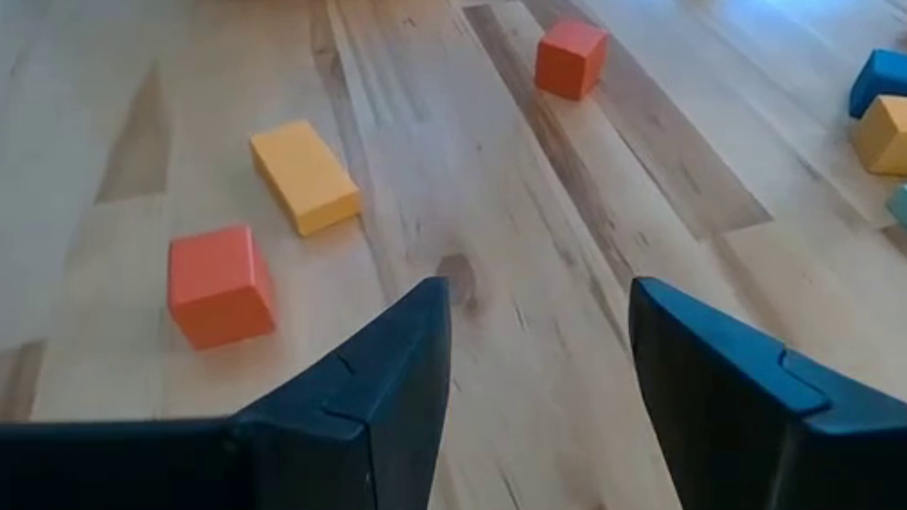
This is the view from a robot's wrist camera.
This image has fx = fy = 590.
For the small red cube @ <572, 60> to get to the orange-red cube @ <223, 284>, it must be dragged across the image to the left.
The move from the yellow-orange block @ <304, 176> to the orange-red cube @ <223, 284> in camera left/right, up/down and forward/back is 0.009 meters to the left, 0.040 meters down and 0.060 meters back.
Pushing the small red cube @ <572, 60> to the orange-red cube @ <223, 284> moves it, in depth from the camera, closer
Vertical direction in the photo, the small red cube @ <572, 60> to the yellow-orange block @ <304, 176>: down.
